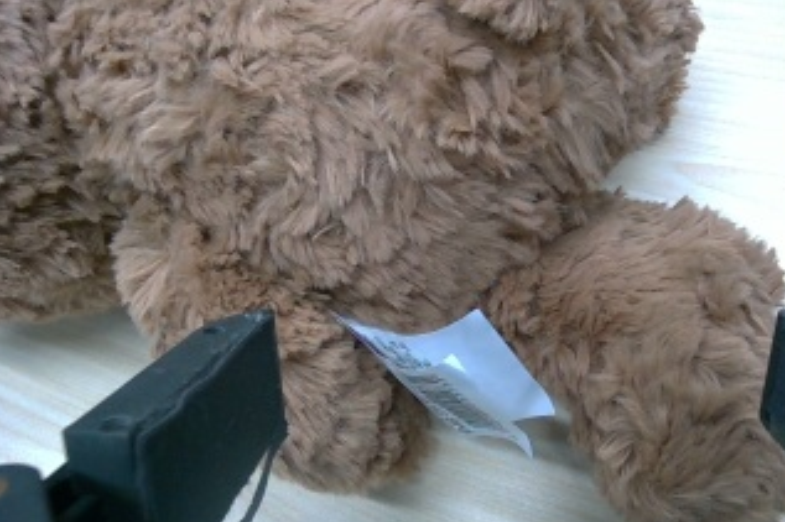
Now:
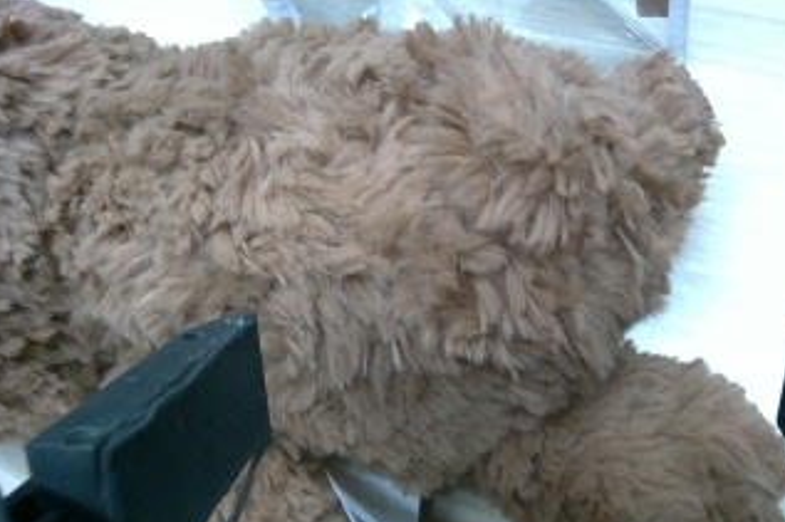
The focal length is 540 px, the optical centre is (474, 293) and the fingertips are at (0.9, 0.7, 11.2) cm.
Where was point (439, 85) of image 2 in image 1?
out of view
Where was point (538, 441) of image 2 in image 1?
[535, 273]
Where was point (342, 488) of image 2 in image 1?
[348, 323]
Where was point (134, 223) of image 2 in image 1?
[135, 61]
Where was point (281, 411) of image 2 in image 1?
[284, 238]
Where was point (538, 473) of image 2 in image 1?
[537, 302]
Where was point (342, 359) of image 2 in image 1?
[341, 174]
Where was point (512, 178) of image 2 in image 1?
out of view
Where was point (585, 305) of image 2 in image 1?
[569, 105]
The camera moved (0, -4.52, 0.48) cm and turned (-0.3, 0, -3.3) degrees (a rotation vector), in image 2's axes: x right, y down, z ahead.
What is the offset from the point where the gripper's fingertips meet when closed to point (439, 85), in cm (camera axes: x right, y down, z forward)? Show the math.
In image 1: out of view, so can't triangulate
Depth ≈ 12.0 cm
Right of the camera = (x - centre x) * depth / focal length = (439 - 474) * 12.0 / 540 = -0.8 cm
Down from the camera = (y - centre y) * depth / focal length = (85 - 293) * 12.0 / 540 = -4.6 cm
Offset = (right, down, depth) - fingertips = (-0.8, -4.6, 12.0) - (0.9, 0.7, 11.2) = (-1.7, -5.3, 0.8) cm
Between the fingers? no
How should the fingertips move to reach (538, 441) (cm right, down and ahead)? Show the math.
In image 1: (535, 273)
Lens distortion: small
With the camera's turn undone = (535, 273) rotated by (0.3, 0, 3.3) degrees = (536, 274)
Shift in y = 274 - 441 = -167 px
Pixels from centre = 274 - 293 = -19 px
Depth = (focal length * move down - pixels from centre * move ahead) / shift = (540 * (-4.52) - (-19) * 0.48) / (-167) = (-2440.8 - (-9.12)) / (-167) = -2431.68 / (-167) = 14.6 cm
Right of the camera = (x - centre x) * depth / focal length = (538 - 474) * 14.6 / 540 = 1.7 cm
Down from the camera = (y - centre y) * depth / focal length = (441 - 293) * 14.6 / 540 = 4.0 cm
Offset = (right, down, depth) - fingertips = (1.7, 4.0, 14.6) - (0.9, 0.7, 11.2) = (0.8, 3.3, 3.4) cm
Between the fingers? no
